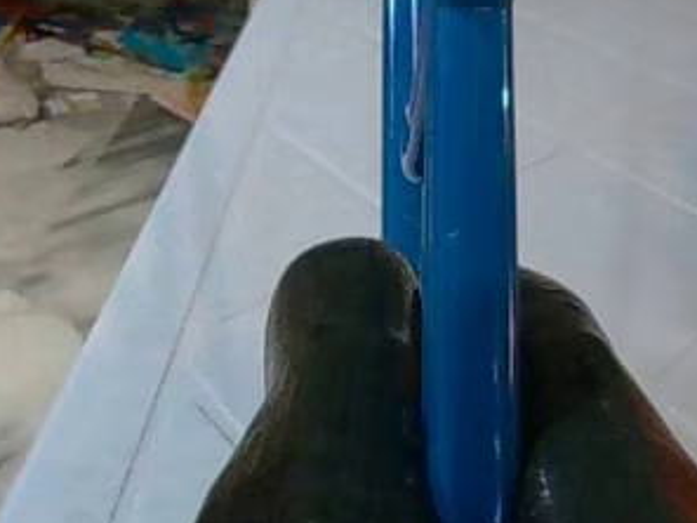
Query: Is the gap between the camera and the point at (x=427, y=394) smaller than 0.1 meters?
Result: Yes
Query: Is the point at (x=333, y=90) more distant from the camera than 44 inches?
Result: No
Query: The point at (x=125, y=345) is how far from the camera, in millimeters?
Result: That's 296 millimeters.
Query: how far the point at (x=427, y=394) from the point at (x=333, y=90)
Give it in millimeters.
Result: About 412 millimeters, straight-line.
